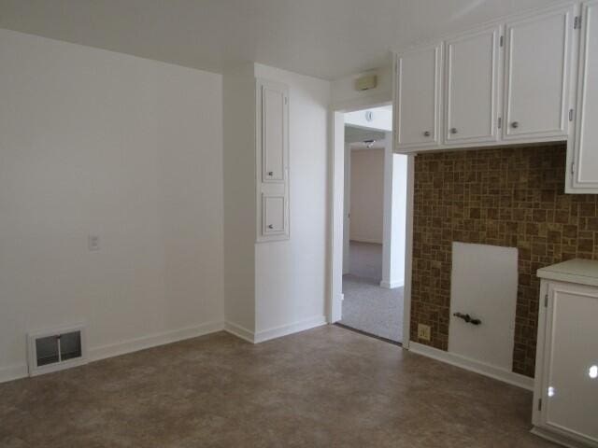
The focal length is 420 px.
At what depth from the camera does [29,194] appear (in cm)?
298

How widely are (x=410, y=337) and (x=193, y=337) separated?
6.35 feet

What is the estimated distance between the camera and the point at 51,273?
10.2 ft

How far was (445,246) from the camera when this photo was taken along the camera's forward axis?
11.0ft

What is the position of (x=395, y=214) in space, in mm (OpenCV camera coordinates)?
(1365, -138, 5961)

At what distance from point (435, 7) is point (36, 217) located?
300 cm

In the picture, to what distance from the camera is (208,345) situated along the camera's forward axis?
3670 millimetres

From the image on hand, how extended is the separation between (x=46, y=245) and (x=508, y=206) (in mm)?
3321

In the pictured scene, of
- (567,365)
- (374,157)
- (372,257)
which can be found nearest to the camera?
(567,365)

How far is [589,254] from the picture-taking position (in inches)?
103

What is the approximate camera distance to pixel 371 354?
11.5 feet

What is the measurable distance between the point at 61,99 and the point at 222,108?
135cm

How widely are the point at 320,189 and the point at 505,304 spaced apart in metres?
1.92

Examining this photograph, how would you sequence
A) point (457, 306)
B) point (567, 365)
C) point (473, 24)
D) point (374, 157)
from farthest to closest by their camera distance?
1. point (374, 157)
2. point (457, 306)
3. point (473, 24)
4. point (567, 365)

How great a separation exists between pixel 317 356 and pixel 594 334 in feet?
6.46

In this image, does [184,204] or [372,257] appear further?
[372,257]

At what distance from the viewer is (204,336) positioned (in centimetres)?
391

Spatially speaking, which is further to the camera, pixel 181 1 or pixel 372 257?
pixel 372 257

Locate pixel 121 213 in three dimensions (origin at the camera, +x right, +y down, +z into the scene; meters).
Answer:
(-1.44, -0.09, 3.41)

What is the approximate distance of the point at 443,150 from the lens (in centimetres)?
320

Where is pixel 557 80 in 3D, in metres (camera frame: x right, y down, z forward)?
(1.46, -0.81, 2.39)

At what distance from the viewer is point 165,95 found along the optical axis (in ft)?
11.8

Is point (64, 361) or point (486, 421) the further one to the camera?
point (64, 361)
